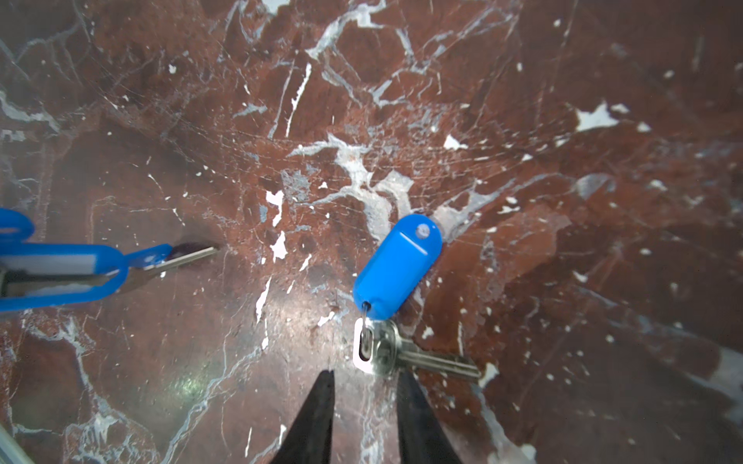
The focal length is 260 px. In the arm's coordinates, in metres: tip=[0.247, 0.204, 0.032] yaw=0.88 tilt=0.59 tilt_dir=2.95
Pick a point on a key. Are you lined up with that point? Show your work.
Key: pixel (426, 360)
Spot straight below the gripper: (381, 356)
Offset right in the picture ≈ 0.019 m
Offset up in the picture ≈ 0.000 m
Picture right, in the arm's axes = (cos(yaw), sin(yaw)) = (cos(0.88), sin(0.88)) = (0.637, 0.771)
Picture up, in the arm's axes = (-sin(yaw), cos(yaw)) = (-0.771, 0.637)
Move = offset right · picture right + offset up · picture up = 0.019 · (0.637, 0.771) + 0.000 · (-0.771, 0.637) = (0.012, 0.015) m
Goal = tip + move = (0.247, 0.204) + (0.012, 0.015) = (0.259, 0.219) m
Length of the move = √(0.012² + 0.015²) = 0.019 m
Lined up (within 0.02 m)? 0.019 < 0.02, so yes
